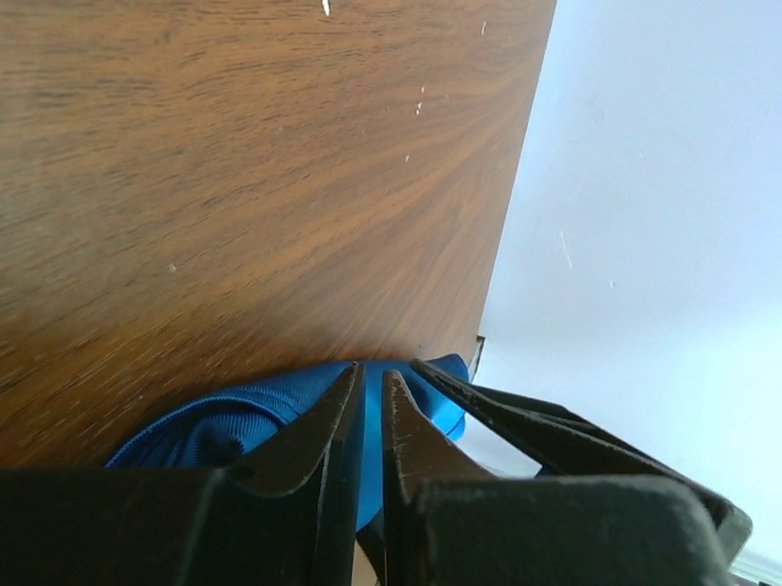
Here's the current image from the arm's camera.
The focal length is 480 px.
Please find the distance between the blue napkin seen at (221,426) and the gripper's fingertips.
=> I estimate 54 millimeters.
